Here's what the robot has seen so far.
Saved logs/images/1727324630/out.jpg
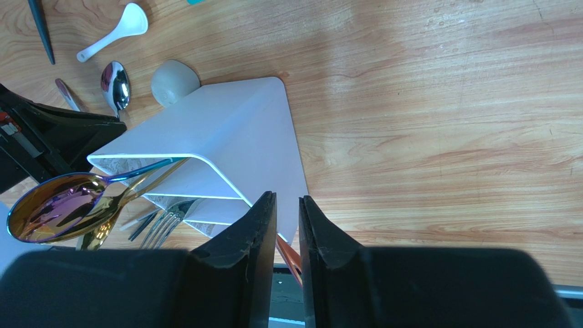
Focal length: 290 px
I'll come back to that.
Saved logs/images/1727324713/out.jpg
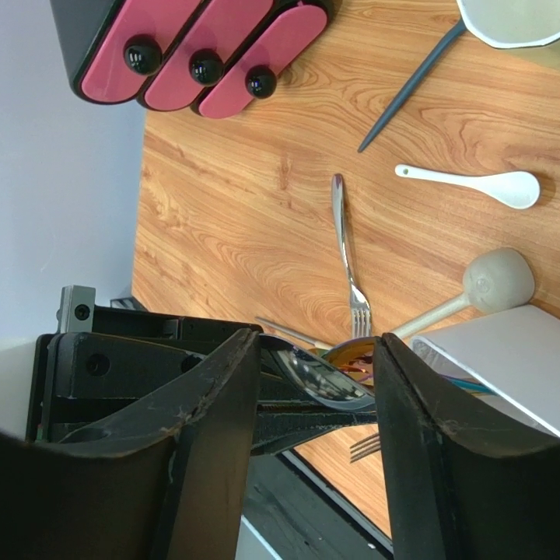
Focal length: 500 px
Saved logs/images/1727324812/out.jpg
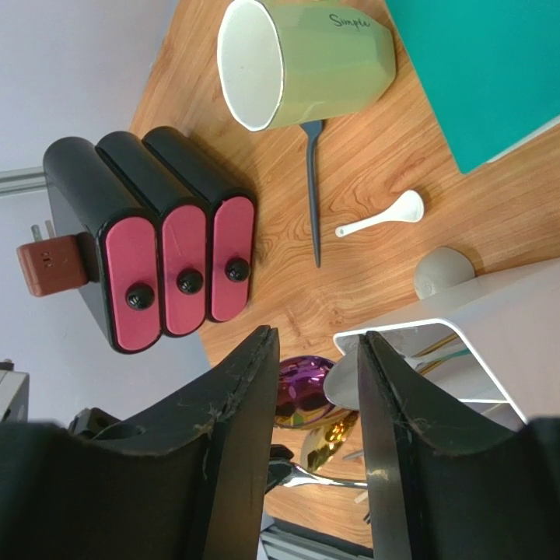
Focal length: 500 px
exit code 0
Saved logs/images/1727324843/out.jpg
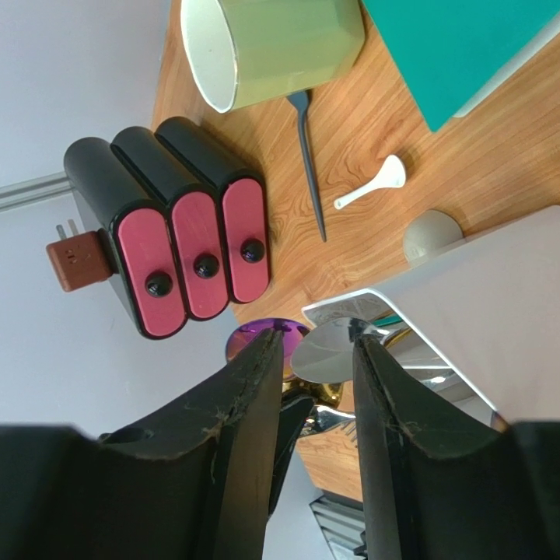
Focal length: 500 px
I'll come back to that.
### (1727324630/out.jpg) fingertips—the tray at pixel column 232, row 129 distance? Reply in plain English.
Close to 6.3 cm.

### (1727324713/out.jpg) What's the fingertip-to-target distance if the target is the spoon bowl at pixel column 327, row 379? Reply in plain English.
About 4.8 cm from the spoon bowl at pixel column 327, row 379.

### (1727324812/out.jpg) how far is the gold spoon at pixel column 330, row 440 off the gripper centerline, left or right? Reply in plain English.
Around 0.9 cm right.

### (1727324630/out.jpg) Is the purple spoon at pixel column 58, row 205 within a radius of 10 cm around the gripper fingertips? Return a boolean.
False

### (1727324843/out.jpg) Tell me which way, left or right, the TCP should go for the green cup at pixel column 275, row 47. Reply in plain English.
Left, as far as I can tell.

